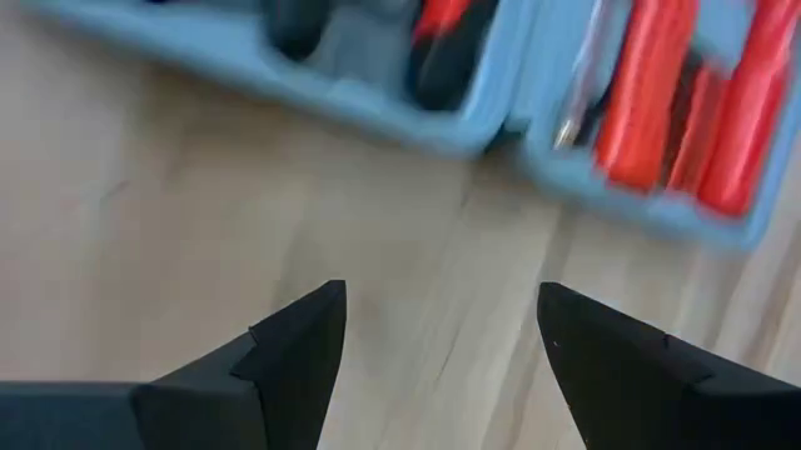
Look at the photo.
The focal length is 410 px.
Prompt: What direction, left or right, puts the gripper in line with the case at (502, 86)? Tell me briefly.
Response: Right, as far as I can tell.

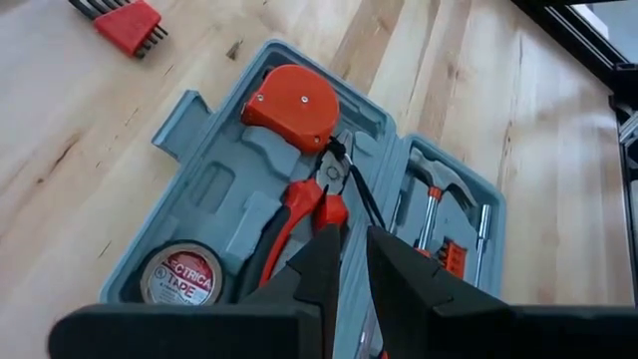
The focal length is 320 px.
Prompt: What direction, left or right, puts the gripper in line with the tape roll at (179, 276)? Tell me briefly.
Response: Left, as far as I can tell.

